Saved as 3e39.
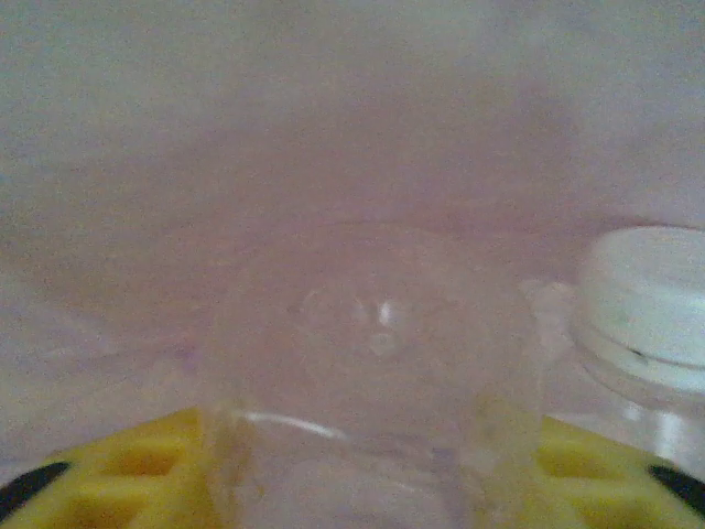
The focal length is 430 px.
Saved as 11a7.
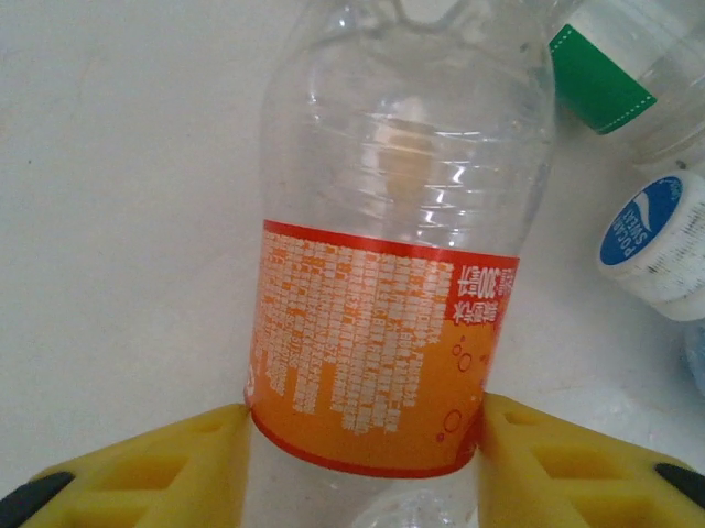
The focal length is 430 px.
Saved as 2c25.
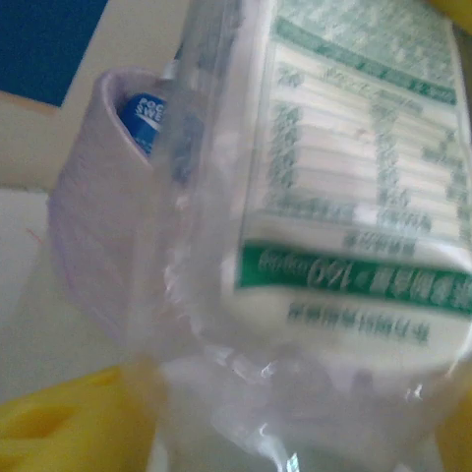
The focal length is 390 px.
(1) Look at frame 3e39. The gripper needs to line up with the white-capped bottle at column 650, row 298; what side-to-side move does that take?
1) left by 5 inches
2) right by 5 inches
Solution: 2
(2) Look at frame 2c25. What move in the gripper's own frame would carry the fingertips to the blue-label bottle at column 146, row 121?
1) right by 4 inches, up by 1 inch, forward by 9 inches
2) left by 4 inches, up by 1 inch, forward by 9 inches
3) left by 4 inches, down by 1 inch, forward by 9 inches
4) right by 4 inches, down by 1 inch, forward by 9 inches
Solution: 2
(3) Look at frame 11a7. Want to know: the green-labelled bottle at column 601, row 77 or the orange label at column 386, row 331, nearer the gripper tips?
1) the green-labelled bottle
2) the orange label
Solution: 2
